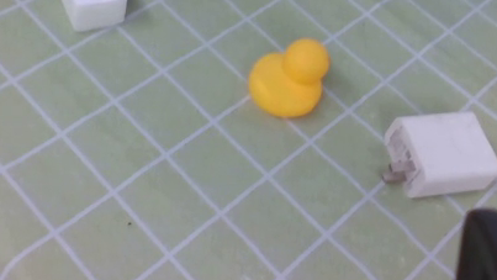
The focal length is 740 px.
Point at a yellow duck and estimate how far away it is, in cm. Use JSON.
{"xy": [286, 89], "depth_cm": 46.1}
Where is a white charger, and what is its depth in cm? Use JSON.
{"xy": [443, 154], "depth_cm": 44.7}
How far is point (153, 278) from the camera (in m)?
0.394
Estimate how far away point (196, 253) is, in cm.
40.7
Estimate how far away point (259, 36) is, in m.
0.516
